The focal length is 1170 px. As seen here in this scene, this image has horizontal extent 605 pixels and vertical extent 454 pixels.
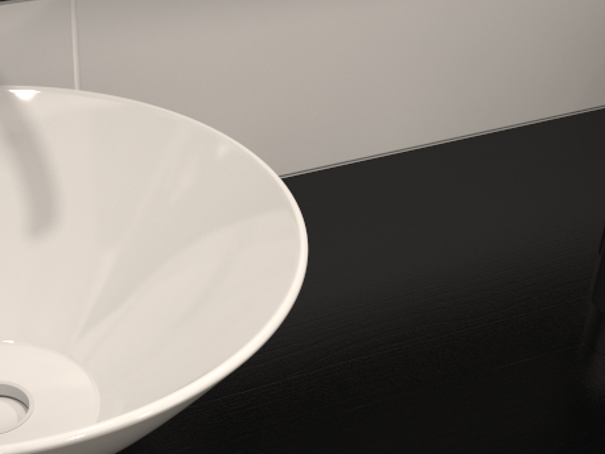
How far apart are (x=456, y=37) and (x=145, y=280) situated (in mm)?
625

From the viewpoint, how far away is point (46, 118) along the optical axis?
3.90ft

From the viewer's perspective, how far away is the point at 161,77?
1.35 m

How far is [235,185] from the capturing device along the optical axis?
1094mm

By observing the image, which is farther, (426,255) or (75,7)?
(426,255)

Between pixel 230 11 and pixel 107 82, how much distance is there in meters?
0.16

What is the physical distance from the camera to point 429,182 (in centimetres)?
152

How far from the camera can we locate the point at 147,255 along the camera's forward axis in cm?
113

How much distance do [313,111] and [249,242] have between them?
0.47 meters

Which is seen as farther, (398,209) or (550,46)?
(550,46)

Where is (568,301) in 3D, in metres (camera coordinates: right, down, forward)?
(0.29, 0.08, 1.31)

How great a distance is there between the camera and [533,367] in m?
1.20

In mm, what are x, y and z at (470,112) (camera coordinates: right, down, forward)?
(229, -155, 1622)

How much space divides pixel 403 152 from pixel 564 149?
0.22 meters

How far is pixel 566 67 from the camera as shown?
5.48 feet

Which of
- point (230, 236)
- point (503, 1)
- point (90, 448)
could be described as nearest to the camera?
point (90, 448)

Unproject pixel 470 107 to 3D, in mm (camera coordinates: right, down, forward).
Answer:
(229, -162, 1617)

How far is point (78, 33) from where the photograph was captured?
4.17 ft

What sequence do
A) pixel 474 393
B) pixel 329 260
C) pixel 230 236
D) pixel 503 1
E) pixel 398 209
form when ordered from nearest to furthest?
pixel 230 236
pixel 474 393
pixel 329 260
pixel 398 209
pixel 503 1

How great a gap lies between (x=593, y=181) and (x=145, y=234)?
0.68 m

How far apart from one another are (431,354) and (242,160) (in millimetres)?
291

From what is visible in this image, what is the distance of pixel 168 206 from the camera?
44.6 inches

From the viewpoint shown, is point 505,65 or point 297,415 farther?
point 505,65
